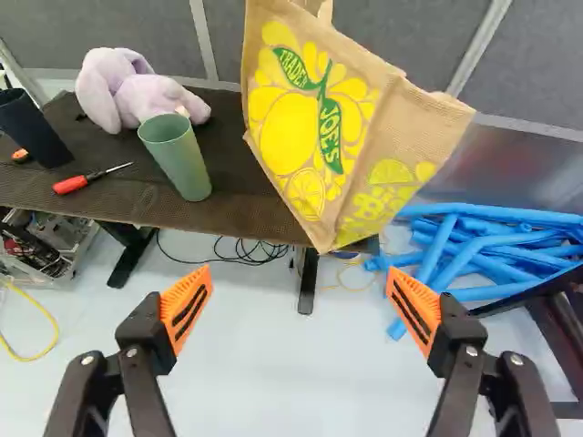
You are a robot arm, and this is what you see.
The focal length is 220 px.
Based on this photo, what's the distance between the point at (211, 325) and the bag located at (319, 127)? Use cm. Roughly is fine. 89 cm
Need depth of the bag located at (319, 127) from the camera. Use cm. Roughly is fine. 40 cm
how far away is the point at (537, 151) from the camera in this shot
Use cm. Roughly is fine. 86 cm
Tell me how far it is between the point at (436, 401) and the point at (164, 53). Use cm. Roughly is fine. 164 cm
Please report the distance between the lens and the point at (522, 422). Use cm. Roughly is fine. 8 cm
